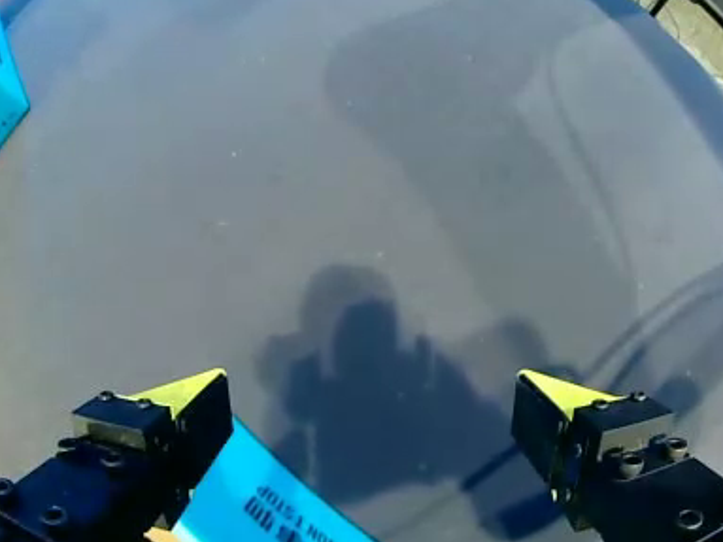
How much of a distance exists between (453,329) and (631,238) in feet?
0.60

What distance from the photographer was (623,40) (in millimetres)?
327

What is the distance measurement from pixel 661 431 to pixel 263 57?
1.280ft

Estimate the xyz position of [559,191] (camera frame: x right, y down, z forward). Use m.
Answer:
(0.168, -0.064, 0.304)

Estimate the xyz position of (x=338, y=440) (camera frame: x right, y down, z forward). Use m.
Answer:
(-0.017, 0.128, 0.281)

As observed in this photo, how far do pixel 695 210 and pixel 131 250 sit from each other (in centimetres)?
54.0

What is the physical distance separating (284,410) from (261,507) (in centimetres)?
8.7

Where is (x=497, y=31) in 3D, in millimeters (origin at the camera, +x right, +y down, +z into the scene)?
(136, -236, 329)

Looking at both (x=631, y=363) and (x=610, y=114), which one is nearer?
(x=631, y=363)

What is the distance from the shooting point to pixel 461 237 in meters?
0.30

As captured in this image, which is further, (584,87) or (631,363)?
(584,87)

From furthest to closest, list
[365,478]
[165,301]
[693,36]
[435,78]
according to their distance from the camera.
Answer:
[693,36]
[435,78]
[165,301]
[365,478]

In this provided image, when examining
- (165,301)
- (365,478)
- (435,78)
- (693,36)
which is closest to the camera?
(365,478)

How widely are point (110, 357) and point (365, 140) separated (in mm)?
290

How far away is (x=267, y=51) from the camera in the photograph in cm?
33.1

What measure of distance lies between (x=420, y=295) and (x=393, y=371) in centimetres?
5.9

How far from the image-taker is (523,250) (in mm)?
298

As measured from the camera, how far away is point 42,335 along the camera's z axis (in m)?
0.30

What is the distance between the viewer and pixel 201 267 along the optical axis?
303 millimetres

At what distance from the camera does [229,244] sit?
305 mm

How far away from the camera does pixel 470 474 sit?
0.27 meters

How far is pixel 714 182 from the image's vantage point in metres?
0.30

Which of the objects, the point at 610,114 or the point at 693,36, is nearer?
the point at 610,114
